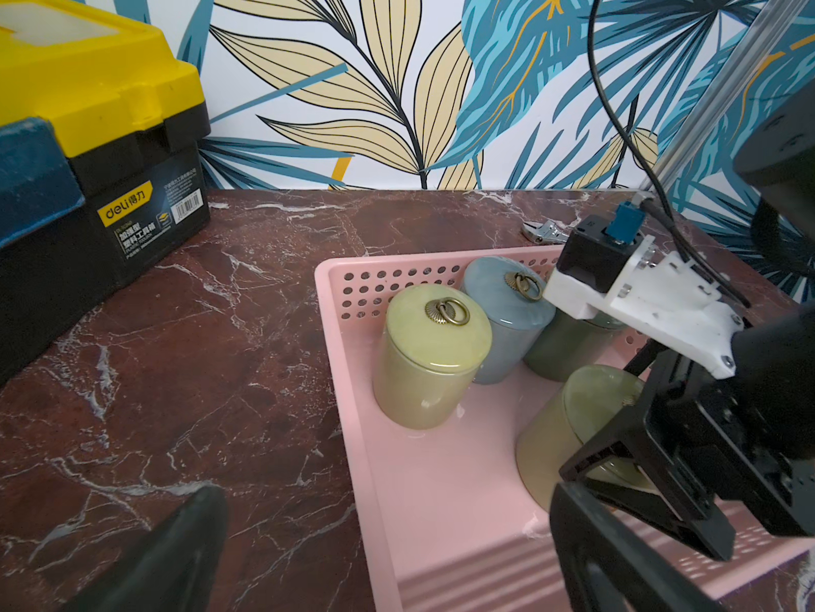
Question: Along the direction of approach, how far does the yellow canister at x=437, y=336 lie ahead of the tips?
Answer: About 13.7 cm.

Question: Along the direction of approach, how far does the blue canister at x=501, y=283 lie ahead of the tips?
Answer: About 19.6 cm.

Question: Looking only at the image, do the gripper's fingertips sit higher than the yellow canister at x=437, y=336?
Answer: No.

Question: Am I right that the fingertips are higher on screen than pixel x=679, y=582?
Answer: Yes.

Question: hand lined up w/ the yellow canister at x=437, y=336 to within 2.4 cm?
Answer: No.

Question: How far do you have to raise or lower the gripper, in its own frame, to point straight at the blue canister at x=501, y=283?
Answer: 2.5 cm down.

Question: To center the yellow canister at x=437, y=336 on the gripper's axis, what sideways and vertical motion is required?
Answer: 3.4 cm right, then 3.6 cm down.

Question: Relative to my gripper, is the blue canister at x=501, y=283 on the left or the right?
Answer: Right.

